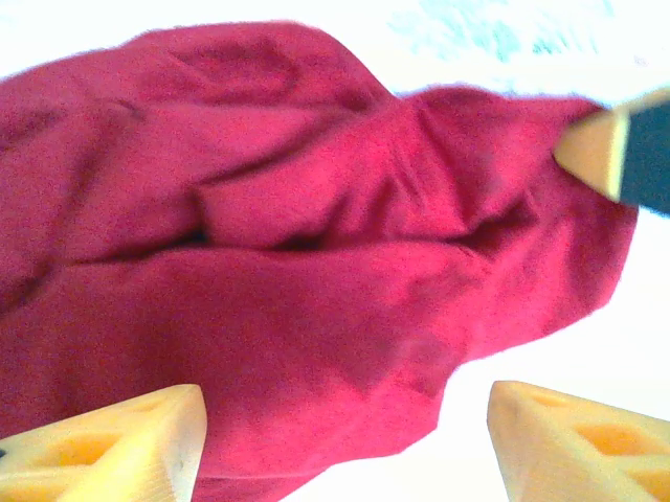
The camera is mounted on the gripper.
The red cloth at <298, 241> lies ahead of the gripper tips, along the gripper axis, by 9.7 cm.
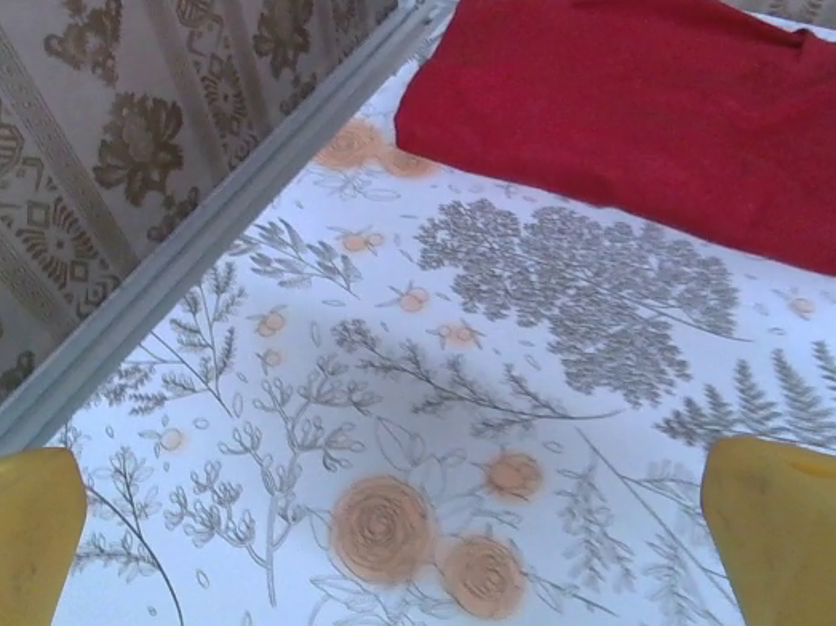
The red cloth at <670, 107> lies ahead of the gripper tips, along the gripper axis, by 25.5 cm.
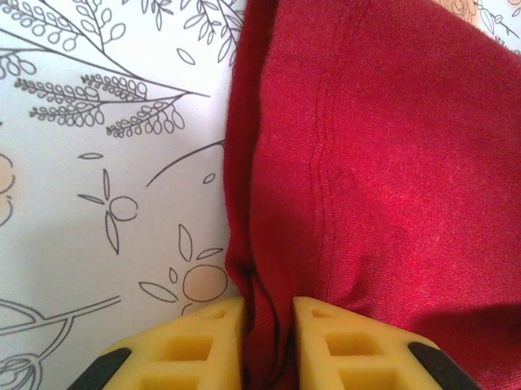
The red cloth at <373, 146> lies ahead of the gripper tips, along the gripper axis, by 3.0 cm.
